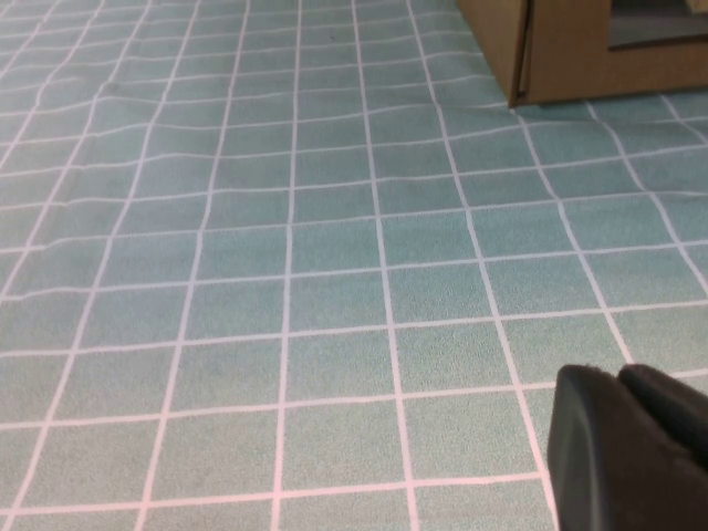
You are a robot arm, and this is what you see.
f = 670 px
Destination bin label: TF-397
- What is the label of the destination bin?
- TF-397
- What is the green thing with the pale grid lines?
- A checked cloth
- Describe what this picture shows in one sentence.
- A green cloth with a grid of pale lines covers a surface, with part of a brown box-like object at the top right and a dark gripper at the bottom right.
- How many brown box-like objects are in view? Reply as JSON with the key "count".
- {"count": 1}
- How far is the spot at (55, 320) from me, looking through this camera, in m? Tell me briefly.
- Close to 0.317 metres.
- is the spot at (408, 160) closer than 0.9 metres to the camera
- Yes.
- Depth to the point at (564, 56), please. I need it in m. Tell me briefly.
- About 0.403 metres from the camera.
